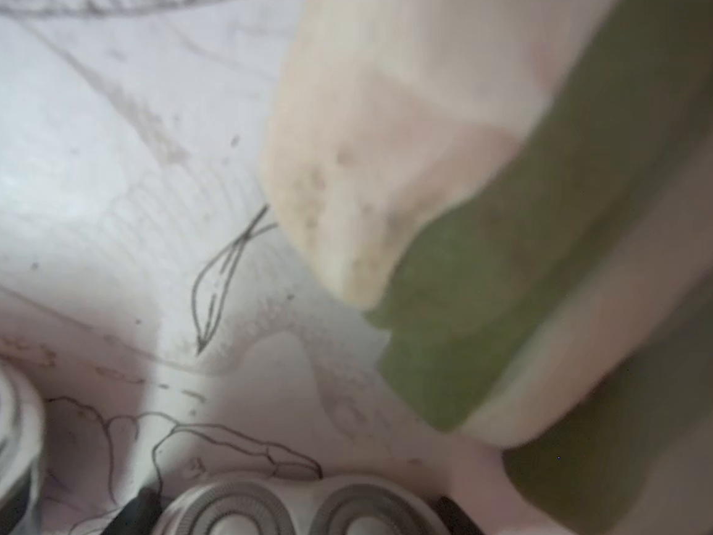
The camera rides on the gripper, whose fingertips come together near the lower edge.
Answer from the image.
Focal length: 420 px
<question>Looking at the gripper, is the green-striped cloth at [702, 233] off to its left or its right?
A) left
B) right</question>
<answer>B)</answer>
